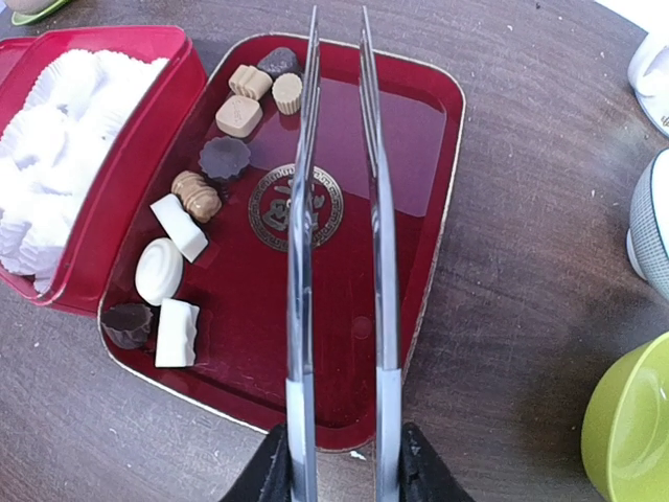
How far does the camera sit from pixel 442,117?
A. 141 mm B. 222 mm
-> B
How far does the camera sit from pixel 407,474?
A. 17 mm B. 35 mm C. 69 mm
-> C
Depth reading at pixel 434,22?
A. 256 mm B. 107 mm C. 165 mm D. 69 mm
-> A
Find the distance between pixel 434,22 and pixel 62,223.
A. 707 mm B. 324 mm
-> B
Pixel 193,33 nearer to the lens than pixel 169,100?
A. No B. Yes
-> A
